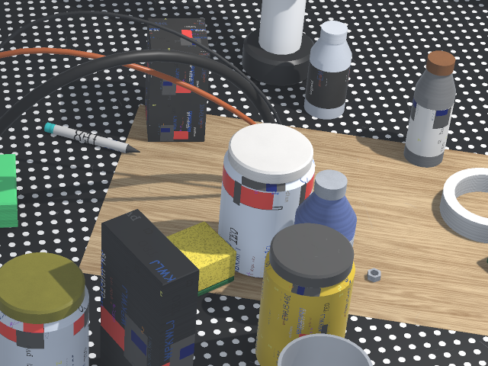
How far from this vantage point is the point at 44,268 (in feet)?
3.915

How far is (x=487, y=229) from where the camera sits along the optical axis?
4.762 feet

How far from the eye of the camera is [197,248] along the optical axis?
136.3 centimetres

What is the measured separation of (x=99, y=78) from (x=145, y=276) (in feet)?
1.834

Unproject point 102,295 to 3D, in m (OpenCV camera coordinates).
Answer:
(-0.125, 0.099, 1.224)

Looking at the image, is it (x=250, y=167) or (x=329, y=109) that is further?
(x=329, y=109)

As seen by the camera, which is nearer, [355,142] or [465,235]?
[465,235]

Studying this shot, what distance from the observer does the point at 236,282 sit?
1.387 m

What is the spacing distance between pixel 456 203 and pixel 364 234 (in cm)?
10.5

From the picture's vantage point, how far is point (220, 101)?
138.8cm

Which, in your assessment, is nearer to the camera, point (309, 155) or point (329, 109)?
point (309, 155)

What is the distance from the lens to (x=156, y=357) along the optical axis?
1.174 meters

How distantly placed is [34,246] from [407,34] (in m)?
0.620

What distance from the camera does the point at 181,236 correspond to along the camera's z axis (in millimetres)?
1375

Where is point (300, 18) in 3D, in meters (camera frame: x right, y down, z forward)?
(0.067, -0.194, 1.641)

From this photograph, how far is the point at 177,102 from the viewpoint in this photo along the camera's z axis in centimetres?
153.1

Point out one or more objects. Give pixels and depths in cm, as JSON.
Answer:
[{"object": "jar", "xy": [262, 190], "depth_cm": 131.9}]

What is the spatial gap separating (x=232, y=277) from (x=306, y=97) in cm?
31.8
